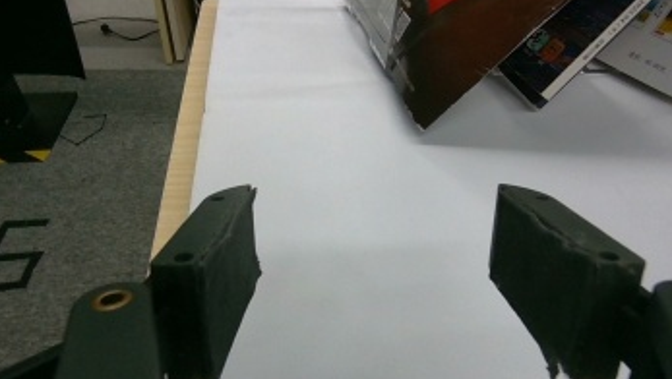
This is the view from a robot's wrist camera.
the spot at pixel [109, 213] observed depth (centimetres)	103.4
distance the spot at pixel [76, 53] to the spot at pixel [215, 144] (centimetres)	121.1
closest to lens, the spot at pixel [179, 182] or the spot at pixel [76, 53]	spot at pixel [179, 182]
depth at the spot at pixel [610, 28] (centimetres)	22.7
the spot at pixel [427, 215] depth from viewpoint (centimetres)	19.0
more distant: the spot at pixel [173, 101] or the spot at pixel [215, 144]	spot at pixel [173, 101]
